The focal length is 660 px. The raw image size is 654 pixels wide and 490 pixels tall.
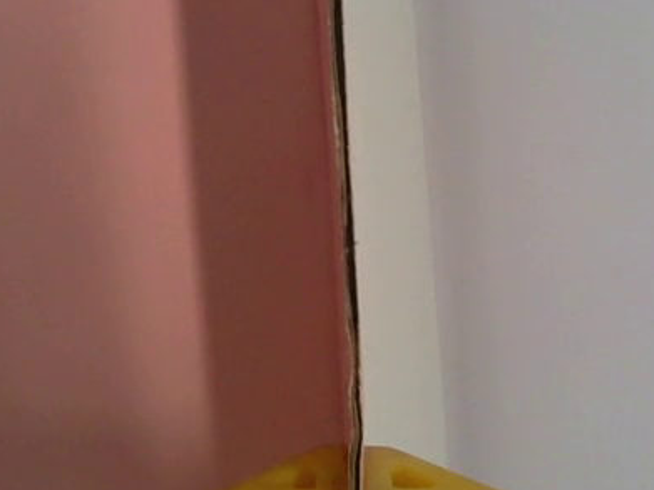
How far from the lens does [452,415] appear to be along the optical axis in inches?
22.11

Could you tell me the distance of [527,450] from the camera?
570 millimetres

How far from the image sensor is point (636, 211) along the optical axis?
1.636 feet

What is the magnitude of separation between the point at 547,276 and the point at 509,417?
0.132 meters

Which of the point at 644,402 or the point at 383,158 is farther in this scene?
the point at 644,402

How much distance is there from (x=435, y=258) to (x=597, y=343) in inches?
5.97

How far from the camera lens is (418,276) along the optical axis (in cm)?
48.4

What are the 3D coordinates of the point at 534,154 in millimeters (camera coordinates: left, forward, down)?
(-169, 524, -73)

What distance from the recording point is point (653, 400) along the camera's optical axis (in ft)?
1.698

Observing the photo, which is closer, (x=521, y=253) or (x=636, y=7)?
(x=636, y=7)

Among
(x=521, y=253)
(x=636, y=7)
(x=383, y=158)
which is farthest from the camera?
(x=521, y=253)

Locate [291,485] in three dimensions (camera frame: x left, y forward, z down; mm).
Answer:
(4, 80, 29)

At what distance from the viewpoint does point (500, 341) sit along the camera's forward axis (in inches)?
22.20

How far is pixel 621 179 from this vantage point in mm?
499

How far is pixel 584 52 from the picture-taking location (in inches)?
19.45

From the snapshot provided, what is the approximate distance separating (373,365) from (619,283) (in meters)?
0.243

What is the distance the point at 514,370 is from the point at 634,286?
0.405 feet

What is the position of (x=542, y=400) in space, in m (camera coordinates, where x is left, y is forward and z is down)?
(-0.185, 0.557, 0.133)

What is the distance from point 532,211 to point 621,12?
16.6cm

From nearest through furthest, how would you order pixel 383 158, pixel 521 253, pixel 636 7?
pixel 383 158 < pixel 636 7 < pixel 521 253

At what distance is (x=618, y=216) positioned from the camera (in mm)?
505

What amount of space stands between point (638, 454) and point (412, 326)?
0.235 metres
